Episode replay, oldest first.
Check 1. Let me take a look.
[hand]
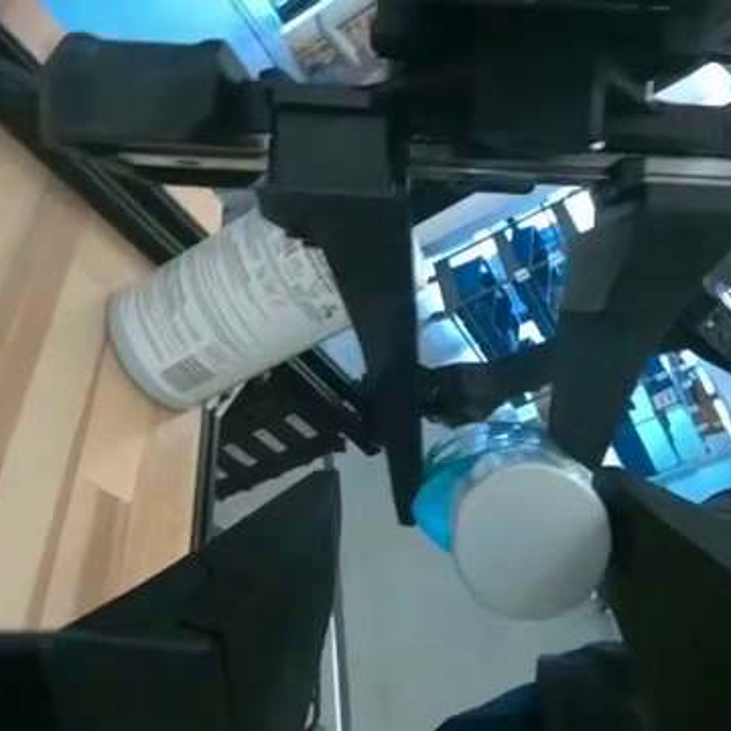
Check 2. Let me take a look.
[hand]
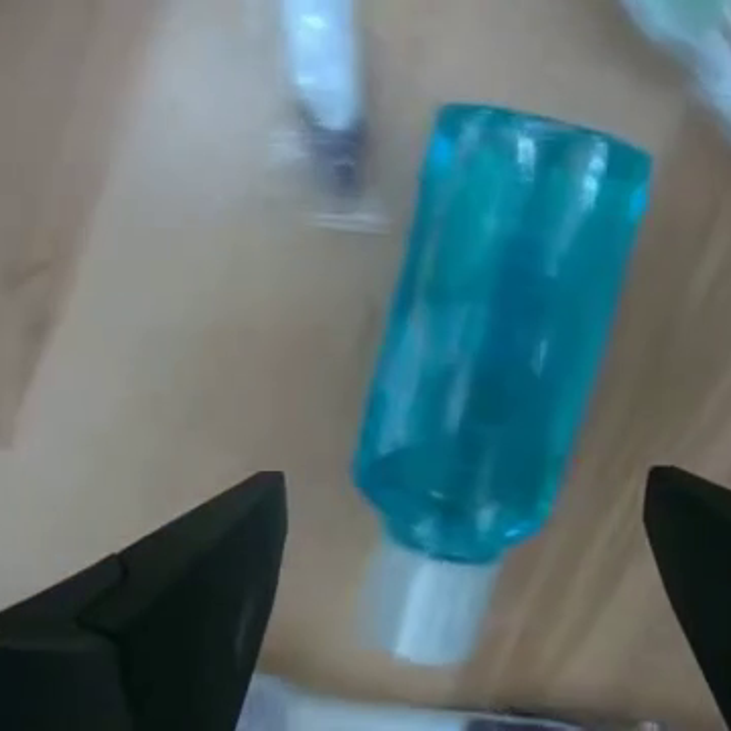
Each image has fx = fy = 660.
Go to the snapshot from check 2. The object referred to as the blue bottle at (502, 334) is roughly 0.093 meters long.
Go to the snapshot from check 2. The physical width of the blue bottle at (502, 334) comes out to 0.034 meters.
